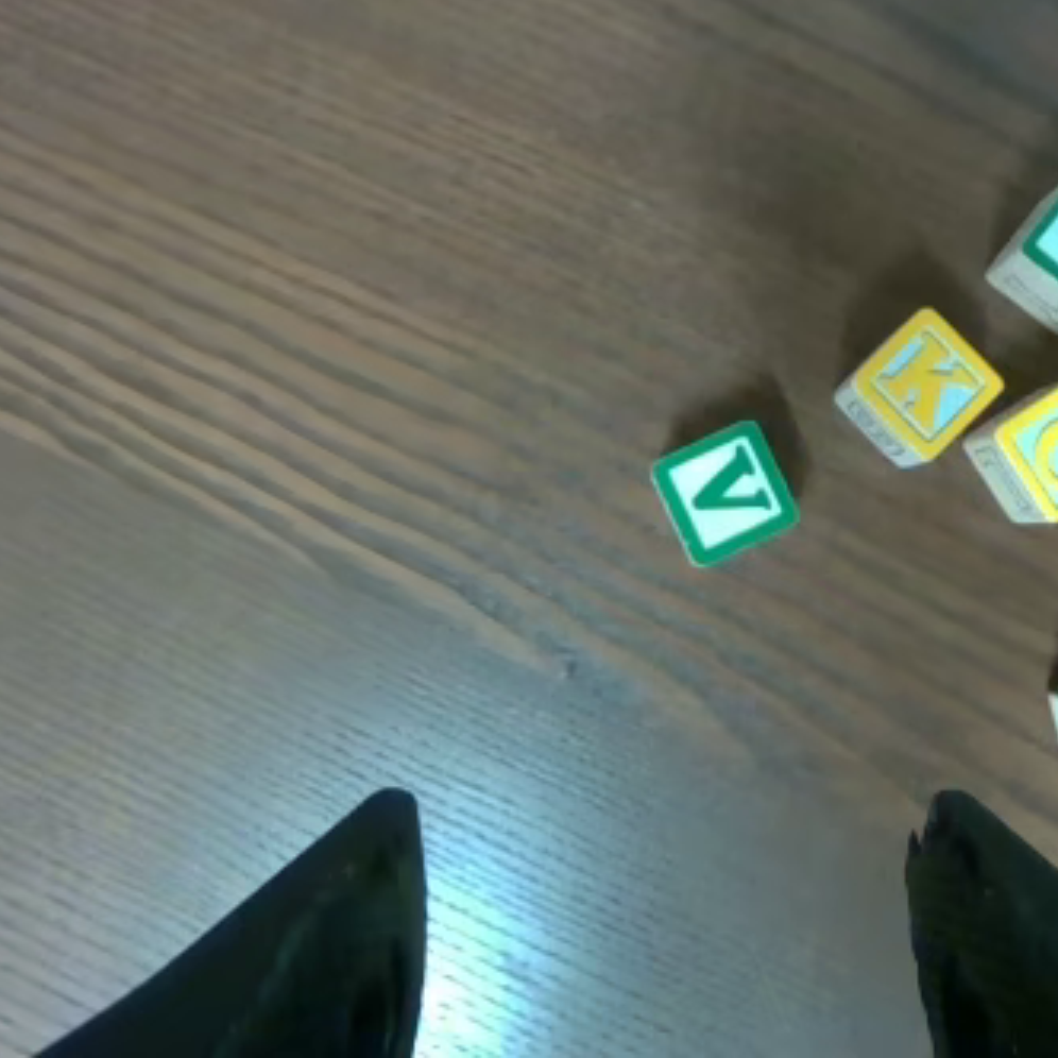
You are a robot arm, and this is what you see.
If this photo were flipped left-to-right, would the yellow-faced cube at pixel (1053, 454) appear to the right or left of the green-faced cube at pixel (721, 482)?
Left
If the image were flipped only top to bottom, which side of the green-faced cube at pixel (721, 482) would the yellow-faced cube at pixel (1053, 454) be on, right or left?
Right
